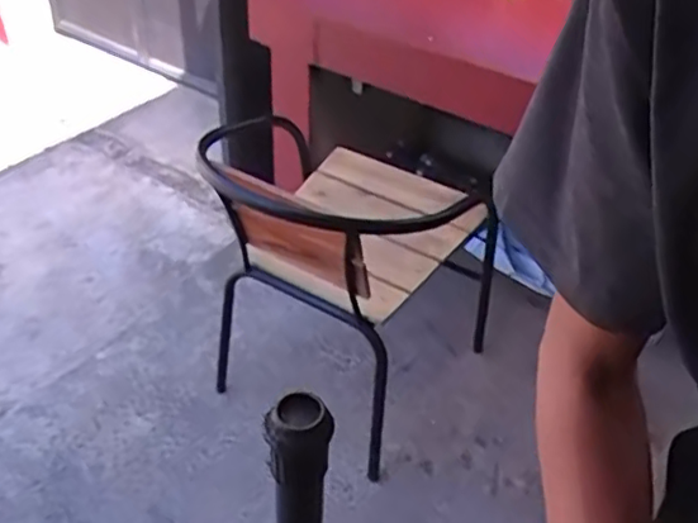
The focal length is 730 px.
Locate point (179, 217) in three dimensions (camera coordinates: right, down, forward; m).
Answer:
(-0.584, -0.152, 2.512)

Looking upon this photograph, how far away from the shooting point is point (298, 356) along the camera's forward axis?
1.83 meters

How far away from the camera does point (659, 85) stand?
0.29 m

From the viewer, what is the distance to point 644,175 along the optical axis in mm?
320

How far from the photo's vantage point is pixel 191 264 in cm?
232.0

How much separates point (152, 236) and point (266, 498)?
1.25 meters

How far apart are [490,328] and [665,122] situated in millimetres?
1612

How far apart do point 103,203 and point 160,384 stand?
92.9cm

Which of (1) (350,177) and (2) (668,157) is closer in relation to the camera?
(2) (668,157)

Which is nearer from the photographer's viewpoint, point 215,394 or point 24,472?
point 24,472

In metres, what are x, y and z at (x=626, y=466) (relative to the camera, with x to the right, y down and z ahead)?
(0.166, 0.123, 0.441)

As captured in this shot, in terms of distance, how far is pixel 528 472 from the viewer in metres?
1.62

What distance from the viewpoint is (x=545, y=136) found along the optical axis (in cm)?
41.2

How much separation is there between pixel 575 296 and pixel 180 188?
2.36 meters

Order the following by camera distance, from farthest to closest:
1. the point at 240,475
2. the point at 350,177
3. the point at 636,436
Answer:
the point at 350,177
the point at 240,475
the point at 636,436

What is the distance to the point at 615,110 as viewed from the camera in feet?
1.05

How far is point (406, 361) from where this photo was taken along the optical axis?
69.07 inches

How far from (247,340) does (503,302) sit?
667 millimetres

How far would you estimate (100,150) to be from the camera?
279.6 centimetres

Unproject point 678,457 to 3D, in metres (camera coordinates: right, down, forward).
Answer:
(0.210, 0.125, 0.468)

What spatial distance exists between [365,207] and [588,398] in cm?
132.1

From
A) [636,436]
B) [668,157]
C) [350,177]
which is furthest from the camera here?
[350,177]

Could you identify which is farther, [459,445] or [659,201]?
[459,445]
